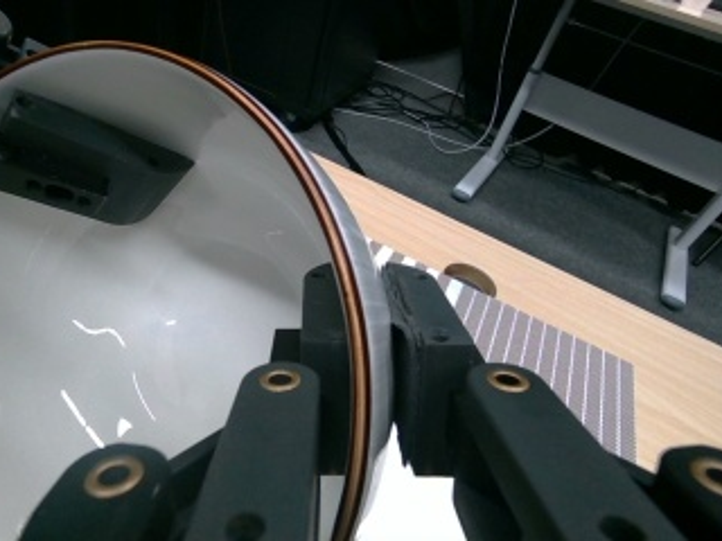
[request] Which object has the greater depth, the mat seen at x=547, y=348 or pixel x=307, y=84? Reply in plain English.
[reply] Pixel x=307, y=84 is deeper.
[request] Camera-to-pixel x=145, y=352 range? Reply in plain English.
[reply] That's 0.13 metres.
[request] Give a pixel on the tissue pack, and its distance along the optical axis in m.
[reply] This image doesn't seem to have a tissue pack in it.
